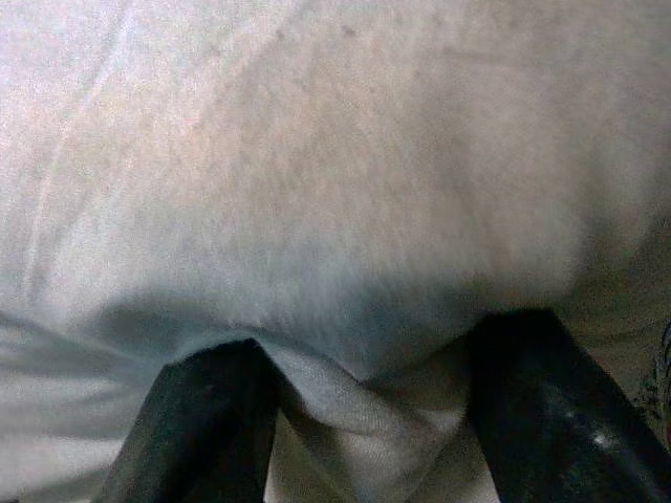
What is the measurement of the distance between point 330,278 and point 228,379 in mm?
21

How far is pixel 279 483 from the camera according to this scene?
0.276 ft

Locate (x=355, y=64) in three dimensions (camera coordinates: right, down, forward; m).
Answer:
(0.002, -0.023, 0.055)

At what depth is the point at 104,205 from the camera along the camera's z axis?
57mm

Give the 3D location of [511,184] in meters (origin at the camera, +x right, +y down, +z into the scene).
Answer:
(0.022, -0.008, 0.055)

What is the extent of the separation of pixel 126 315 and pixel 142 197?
0.017 meters

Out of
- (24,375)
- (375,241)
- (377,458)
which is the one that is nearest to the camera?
(375,241)

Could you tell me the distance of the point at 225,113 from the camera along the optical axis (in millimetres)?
55

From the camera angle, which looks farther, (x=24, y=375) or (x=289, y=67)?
(x=24, y=375)

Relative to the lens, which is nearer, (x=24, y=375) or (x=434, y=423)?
(x=434, y=423)

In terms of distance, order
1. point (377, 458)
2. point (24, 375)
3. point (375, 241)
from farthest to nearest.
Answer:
point (24, 375) > point (377, 458) > point (375, 241)

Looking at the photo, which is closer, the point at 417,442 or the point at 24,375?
the point at 417,442

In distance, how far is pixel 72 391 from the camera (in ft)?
0.326

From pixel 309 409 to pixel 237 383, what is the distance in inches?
0.62

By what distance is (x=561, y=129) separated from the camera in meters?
0.055

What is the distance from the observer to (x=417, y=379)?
6.9 centimetres

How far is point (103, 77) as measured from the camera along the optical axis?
0.060 meters

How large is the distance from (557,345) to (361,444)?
3.6cm

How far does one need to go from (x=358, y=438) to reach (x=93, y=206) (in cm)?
5.5

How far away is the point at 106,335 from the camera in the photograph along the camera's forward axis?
0.063m

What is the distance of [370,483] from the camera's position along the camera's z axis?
77 millimetres

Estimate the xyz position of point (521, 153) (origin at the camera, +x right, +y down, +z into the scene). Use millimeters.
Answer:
(23, -12, 55)

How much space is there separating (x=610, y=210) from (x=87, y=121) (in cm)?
7.1
